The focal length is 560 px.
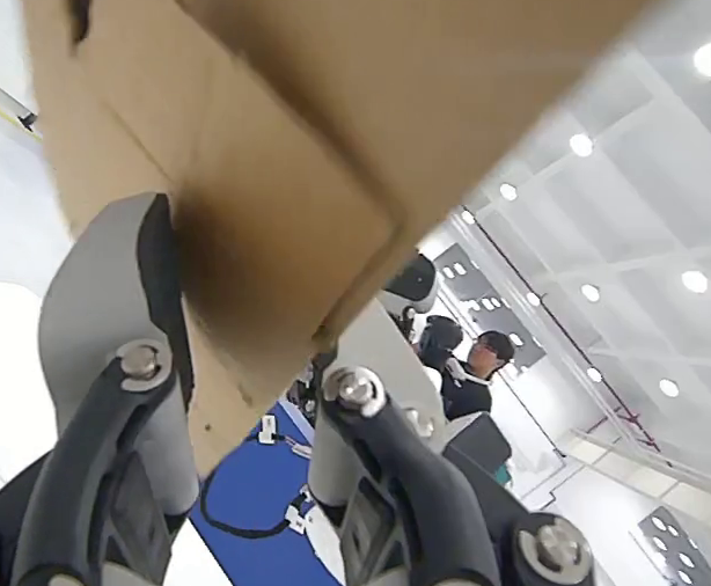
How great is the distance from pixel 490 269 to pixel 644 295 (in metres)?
1.879

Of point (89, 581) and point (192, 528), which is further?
point (192, 528)

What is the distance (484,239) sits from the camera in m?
6.920

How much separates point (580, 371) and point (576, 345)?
1.018 ft

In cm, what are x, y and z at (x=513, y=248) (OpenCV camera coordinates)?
(175.4, -51.1, 659.7)

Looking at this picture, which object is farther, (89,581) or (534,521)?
(534,521)

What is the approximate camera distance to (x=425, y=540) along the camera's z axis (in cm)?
7.3

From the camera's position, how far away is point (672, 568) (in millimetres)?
6481

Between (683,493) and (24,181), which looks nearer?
(24,181)

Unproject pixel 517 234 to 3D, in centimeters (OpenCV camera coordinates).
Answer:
(171.2, -63.7, 629.5)

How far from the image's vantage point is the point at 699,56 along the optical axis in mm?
3374

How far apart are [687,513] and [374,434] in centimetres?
740.9

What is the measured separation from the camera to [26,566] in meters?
0.062

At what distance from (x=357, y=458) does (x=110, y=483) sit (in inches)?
1.41

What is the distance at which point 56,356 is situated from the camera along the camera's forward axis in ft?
0.294

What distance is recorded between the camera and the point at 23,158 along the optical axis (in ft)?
11.516

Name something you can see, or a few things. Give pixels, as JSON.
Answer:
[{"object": "carton", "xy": [344, 13]}]

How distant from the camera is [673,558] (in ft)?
21.358
